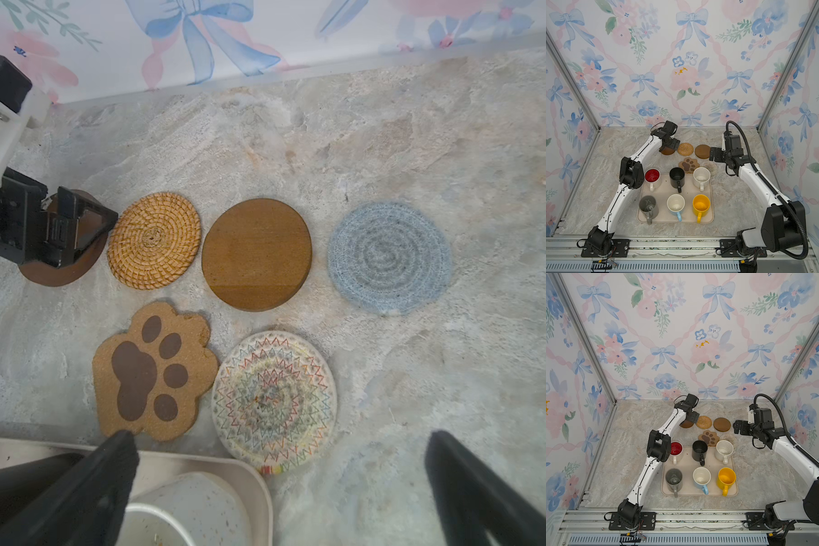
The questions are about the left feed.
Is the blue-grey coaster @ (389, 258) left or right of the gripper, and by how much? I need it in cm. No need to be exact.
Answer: right 10 cm
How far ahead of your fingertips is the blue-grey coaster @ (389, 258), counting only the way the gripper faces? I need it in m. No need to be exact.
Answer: 0.19 m
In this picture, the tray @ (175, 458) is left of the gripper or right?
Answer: left
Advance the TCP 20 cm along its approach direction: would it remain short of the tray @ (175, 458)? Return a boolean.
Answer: false
